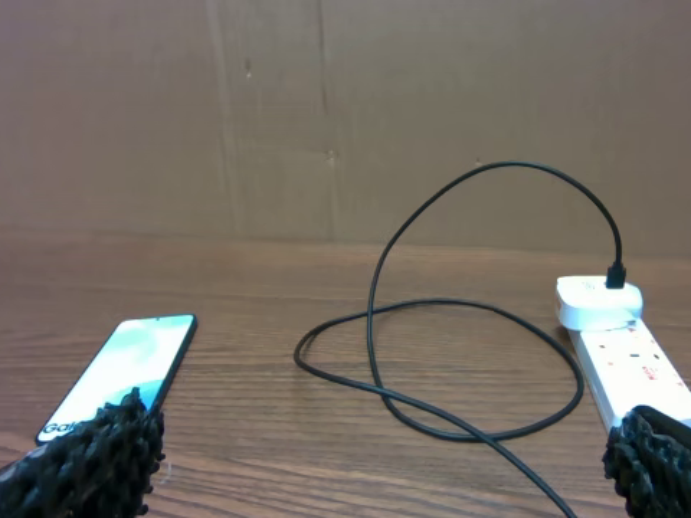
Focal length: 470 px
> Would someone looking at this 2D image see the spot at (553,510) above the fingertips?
No.
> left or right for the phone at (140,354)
Horizontally, the phone at (140,354) is offset from the gripper to the left.
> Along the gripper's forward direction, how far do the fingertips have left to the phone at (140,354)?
Ignoring sideways offset, the phone at (140,354) is ahead of the fingertips along the tool axis by 265 millimeters.
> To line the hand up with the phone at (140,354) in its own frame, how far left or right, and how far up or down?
The alignment correction needed for the phone at (140,354) in the gripper's frame is 230 millimeters to the left and 179 millimeters down.
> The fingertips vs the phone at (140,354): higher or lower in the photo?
In the photo, the fingertips appear lower than the phone at (140,354).
